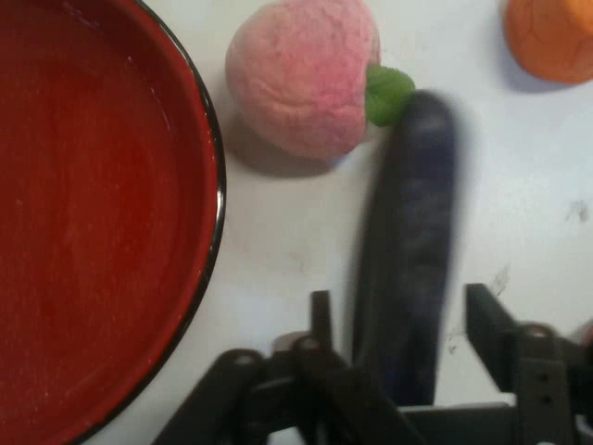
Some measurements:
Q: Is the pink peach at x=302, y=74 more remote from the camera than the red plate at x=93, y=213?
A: no
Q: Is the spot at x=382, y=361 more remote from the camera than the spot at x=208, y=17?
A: no
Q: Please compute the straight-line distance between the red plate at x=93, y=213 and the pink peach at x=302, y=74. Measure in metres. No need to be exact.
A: about 0.12 m
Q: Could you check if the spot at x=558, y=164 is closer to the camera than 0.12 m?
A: no
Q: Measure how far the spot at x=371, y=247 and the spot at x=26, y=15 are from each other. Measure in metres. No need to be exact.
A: about 0.20 m
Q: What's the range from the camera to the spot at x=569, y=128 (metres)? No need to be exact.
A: about 0.29 m
